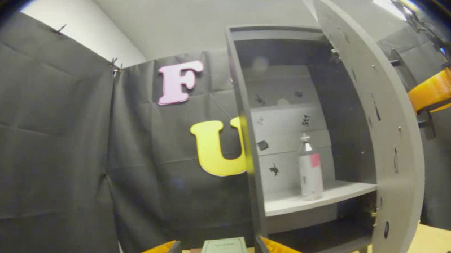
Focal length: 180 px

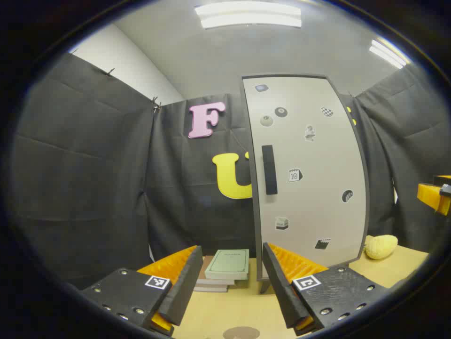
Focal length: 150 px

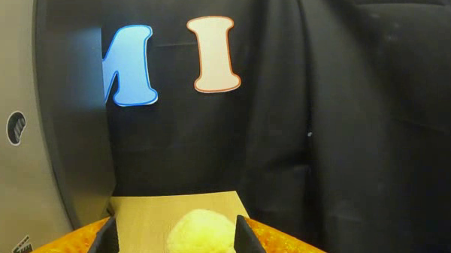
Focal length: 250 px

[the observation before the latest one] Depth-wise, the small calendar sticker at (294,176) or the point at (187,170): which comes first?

the small calendar sticker at (294,176)

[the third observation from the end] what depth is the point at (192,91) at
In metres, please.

~1.084 m

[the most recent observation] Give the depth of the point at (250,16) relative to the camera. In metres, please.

~0.785 m

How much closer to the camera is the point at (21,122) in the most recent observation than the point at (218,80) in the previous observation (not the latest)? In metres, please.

2.070 m

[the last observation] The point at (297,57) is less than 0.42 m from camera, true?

no

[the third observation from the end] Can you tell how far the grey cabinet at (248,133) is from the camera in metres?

~0.449 m

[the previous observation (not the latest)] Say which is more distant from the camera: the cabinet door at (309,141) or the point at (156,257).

the point at (156,257)

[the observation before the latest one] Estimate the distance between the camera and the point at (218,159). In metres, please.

~1.006 m

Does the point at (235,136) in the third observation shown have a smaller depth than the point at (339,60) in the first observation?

no

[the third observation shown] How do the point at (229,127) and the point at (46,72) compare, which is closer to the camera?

the point at (46,72)

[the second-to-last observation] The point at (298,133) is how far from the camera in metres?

~0.429 m

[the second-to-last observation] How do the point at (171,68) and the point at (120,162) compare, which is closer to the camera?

the point at (120,162)

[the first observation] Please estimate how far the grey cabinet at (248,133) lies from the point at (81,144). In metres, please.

~0.861 m

